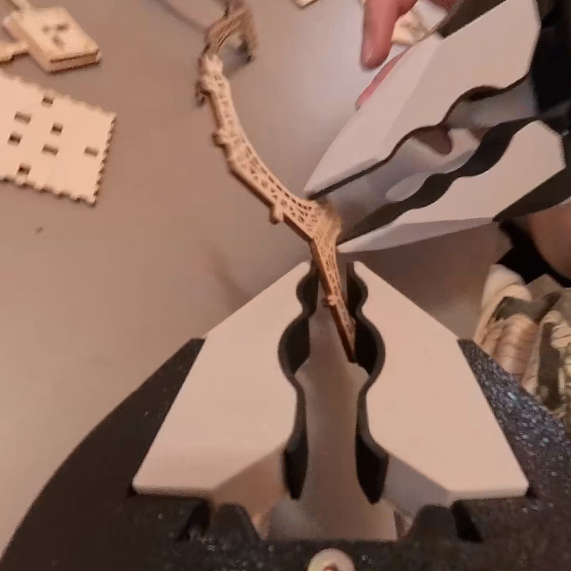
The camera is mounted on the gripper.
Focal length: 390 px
quick q: point 33,14 under 0.13 m from the cam?

no

How far do you reckon point 16,66 is from point 33,14 in metres?

about 0.026 m

Depth to point 426,451, please. Measure in metres.

about 0.065 m

Depth reading at point 504,332 in metres?

about 0.288 m

From the camera, how far is point 551,366 in metres?

about 0.217 m

Find the real distance, not the image one, between point 504,332 and point 461,382. Measure in metres.

about 0.251 m

Along the viewing direction, how far away is point 429,411 in metres?

about 0.073 m

Give me the direct distance from point 551,366 to point 426,451. Measure in metres.

about 0.207 m

